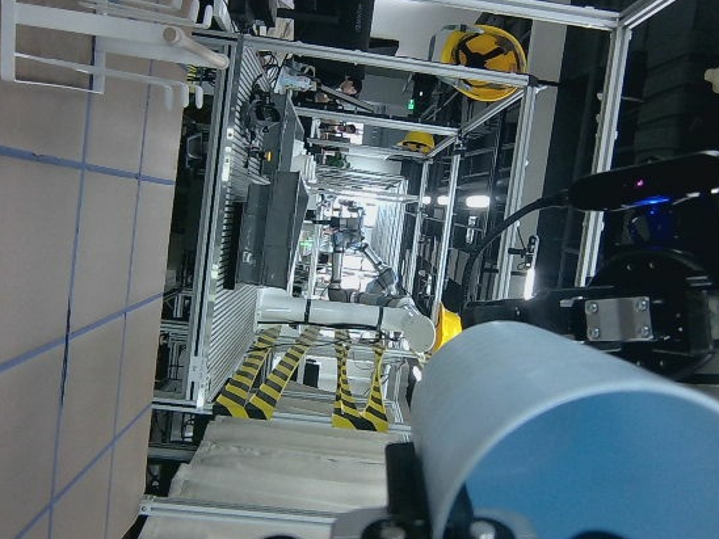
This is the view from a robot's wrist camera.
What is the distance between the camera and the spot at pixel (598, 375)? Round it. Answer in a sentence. From the look of it, the spot at pixel (598, 375) is 12 centimetres from the camera.
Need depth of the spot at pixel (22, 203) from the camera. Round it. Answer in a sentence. The spot at pixel (22, 203) sits 70 centimetres from the camera.
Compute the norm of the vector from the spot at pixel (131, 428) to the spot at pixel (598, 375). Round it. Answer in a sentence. As the crow flies, the spot at pixel (131, 428) to the spot at pixel (598, 375) is 125 centimetres.
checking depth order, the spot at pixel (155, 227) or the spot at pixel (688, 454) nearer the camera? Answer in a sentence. In this photo, of the spot at pixel (155, 227) and the spot at pixel (688, 454), the one closer to the camera is the spot at pixel (688, 454).
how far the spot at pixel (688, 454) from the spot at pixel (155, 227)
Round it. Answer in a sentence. The distance from the spot at pixel (688, 454) to the spot at pixel (155, 227) is 117 centimetres.
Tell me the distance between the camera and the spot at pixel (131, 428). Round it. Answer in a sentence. The camera is separated from the spot at pixel (131, 428) by 123 centimetres.
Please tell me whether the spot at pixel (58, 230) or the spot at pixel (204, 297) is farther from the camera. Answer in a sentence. Of the spot at pixel (58, 230) and the spot at pixel (204, 297), the more distant from the viewpoint is the spot at pixel (204, 297).
